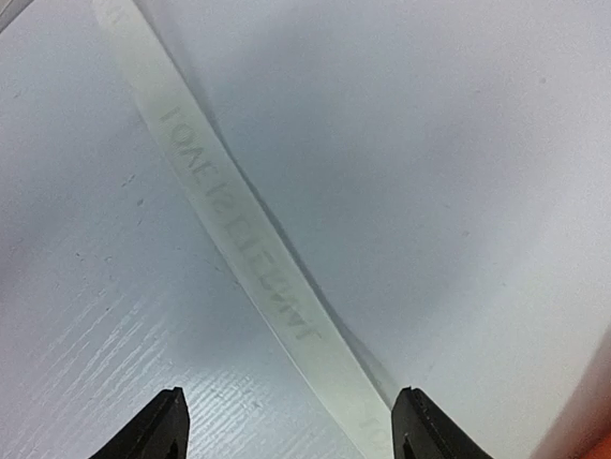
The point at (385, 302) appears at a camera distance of 15cm.
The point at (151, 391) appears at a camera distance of 14cm.
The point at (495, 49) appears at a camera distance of 17cm.
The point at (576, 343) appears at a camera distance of 17cm.
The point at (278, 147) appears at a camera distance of 15cm.
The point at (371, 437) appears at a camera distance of 15cm.
